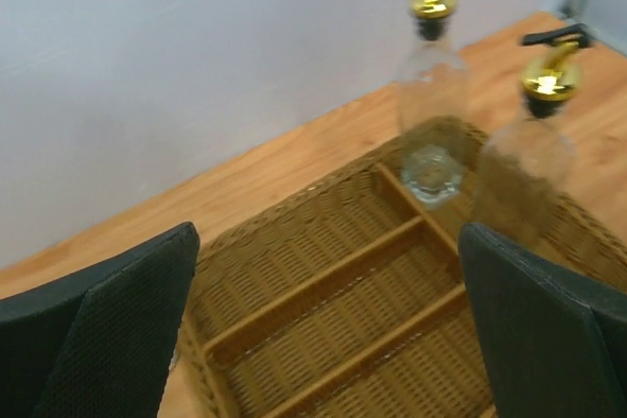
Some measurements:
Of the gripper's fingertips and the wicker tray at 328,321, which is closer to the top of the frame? the gripper's fingertips
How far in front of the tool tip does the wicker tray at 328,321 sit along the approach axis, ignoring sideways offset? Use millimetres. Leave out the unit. 100
